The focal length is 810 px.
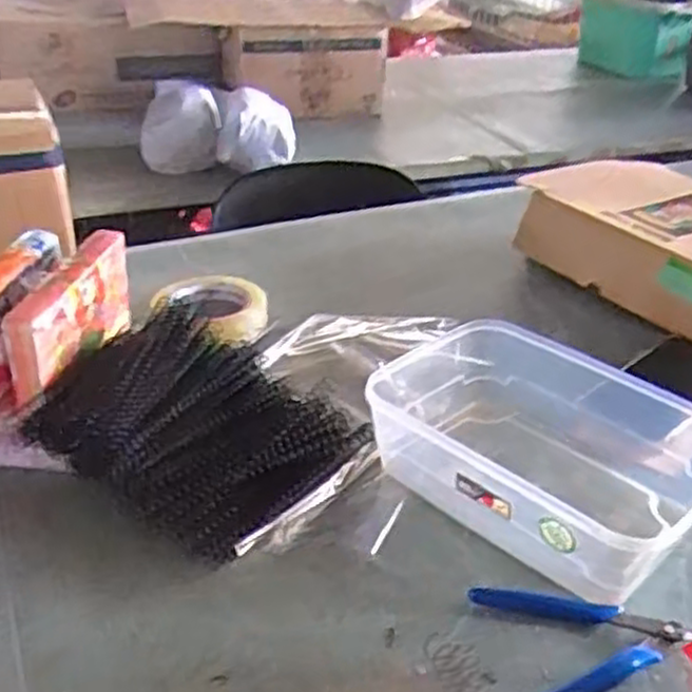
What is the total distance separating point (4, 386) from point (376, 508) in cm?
30.1

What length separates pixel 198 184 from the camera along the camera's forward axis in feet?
4.987

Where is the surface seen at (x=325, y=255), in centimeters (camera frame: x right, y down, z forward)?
(-2.4, -10.9, 99.2)

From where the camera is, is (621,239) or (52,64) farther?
(52,64)

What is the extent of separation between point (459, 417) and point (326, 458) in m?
0.128

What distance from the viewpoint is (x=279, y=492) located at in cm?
55.4

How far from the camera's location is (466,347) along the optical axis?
0.656 metres

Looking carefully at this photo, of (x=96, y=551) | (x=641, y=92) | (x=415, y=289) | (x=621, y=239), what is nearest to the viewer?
(x=96, y=551)

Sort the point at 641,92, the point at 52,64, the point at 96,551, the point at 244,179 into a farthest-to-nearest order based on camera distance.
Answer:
the point at 641,92, the point at 52,64, the point at 244,179, the point at 96,551

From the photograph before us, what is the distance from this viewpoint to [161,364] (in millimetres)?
615

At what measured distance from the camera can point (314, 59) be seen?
1.825m

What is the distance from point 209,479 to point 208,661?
0.127 meters

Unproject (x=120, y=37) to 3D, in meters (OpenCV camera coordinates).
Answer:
(-0.553, -0.760, 2.057)

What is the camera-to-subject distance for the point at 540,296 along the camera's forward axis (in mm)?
908

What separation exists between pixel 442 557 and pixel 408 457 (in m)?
0.086

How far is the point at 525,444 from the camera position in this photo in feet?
2.012

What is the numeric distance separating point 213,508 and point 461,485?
165 millimetres

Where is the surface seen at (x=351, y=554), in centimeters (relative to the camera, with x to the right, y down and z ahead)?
(0.4, 13.7, 53.2)

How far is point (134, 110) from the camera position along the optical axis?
197.0 centimetres

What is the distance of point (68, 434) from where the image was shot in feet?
1.820

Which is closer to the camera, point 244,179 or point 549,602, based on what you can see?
point 549,602

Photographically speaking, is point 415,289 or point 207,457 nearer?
point 207,457

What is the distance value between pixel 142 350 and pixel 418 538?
25.2cm
